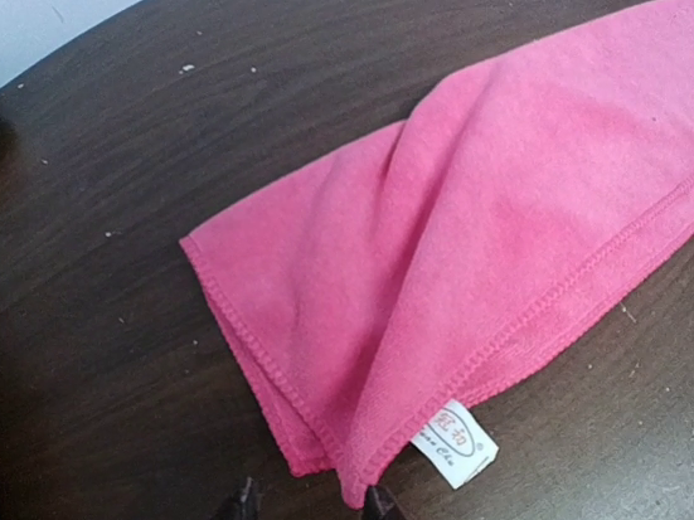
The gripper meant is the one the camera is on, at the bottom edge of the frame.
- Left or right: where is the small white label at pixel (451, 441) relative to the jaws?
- To reach the small white label at pixel (451, 441), the hand has to go right.
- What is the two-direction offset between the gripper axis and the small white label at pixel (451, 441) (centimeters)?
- The in-plane displacement from the gripper axis to the small white label at pixel (451, 441) amounts to 5.4 centimeters to the right and 2.8 centimeters down.
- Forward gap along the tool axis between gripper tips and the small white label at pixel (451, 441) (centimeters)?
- Only counting the approach direction, the small white label at pixel (451, 441) is forward of the fingertip plane by 4.7 centimeters.
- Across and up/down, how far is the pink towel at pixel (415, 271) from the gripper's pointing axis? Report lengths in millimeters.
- The in-plane displacement from the gripper axis to the pink towel at pixel (415, 271) amounts to 41 millimeters to the right and 25 millimeters up.
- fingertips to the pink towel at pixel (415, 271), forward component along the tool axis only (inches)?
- The axial distance from the jaws to the pink towel at pixel (415, 271) is 3.5 inches.
